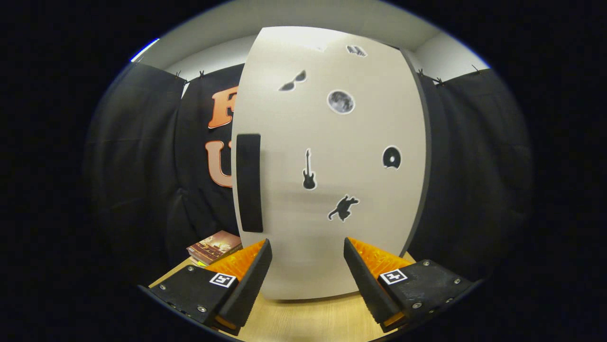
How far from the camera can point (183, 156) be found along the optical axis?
763 millimetres

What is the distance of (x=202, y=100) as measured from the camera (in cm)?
73.9

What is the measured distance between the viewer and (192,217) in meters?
0.79

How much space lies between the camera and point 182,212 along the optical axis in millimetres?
750

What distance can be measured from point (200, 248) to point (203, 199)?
0.44 m

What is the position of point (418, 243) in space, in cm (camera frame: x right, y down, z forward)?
(76.5, 52.2, 77.0)

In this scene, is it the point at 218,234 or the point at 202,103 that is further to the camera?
the point at 202,103

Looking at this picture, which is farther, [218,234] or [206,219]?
[206,219]

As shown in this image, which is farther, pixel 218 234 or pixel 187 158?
pixel 187 158

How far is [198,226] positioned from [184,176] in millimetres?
383

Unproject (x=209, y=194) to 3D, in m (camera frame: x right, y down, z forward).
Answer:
(-0.576, 0.117, 0.783)

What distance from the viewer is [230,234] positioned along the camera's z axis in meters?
0.62

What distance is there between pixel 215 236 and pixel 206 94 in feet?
3.27

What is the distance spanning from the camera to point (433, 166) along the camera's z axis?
705 mm

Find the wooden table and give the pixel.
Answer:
[303, 318]

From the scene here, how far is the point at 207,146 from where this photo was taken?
0.75 metres

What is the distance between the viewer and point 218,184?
76.4 cm

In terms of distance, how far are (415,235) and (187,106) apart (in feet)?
6.09
